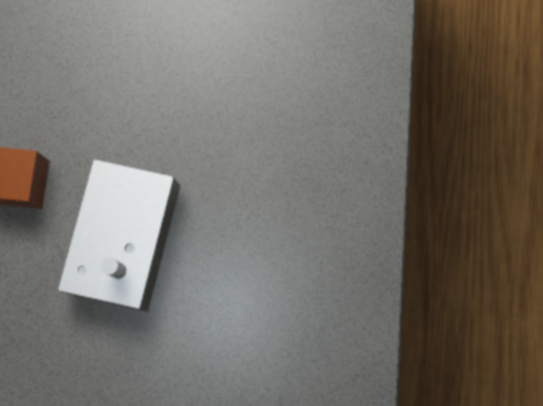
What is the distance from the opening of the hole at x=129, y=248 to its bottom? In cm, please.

0.7

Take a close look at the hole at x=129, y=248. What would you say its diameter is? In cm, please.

0.9

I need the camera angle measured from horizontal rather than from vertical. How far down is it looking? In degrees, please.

80

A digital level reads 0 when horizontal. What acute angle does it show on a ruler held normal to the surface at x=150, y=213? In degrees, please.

90

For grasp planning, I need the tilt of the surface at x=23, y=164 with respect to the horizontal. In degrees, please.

0

